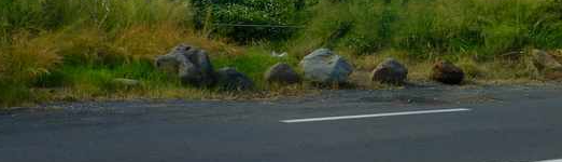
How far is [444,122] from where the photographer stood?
10404 mm

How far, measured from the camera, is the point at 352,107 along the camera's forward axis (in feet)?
39.8

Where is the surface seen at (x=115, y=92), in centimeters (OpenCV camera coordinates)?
(-240, 16, 1327)

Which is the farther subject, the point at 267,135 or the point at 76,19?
the point at 76,19

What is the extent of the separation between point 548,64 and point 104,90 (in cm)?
946

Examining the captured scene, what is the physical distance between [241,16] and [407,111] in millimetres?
9673

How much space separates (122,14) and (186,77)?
15.1ft

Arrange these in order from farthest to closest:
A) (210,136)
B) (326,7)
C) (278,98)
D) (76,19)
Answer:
1. (326,7)
2. (76,19)
3. (278,98)
4. (210,136)

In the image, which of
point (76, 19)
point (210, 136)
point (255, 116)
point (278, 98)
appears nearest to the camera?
point (210, 136)

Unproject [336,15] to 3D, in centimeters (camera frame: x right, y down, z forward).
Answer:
(125, -148, 2086)

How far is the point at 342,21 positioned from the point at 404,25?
4.61 ft

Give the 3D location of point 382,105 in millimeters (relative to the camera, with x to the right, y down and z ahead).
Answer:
(1376, 328, 12527)

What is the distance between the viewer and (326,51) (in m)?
15.9

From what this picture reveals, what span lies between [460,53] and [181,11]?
601 cm

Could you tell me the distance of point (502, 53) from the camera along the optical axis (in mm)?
19920

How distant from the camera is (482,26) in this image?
2094 centimetres

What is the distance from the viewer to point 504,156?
7.98 metres

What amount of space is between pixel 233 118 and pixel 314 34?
10291 millimetres

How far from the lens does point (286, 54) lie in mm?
18809

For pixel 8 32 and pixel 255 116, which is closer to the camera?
pixel 255 116

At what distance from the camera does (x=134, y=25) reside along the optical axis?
687 inches

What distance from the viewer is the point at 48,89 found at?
1320 centimetres

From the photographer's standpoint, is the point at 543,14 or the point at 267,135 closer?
the point at 267,135
